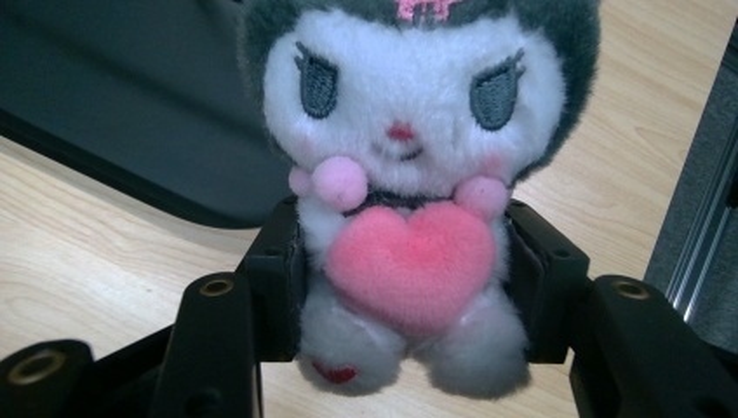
Of the point at (181, 101) and the point at (152, 361), the shallower in depth is the point at (152, 361).
Between the point at (107, 265) and the point at (300, 331), the more distant from the lens is the point at (107, 265).
Comparing the point at (303, 103) with the point at (684, 131), the object at greater depth is the point at (684, 131).
The camera sees the point at (436, 218) at a depth of 0.07 m.
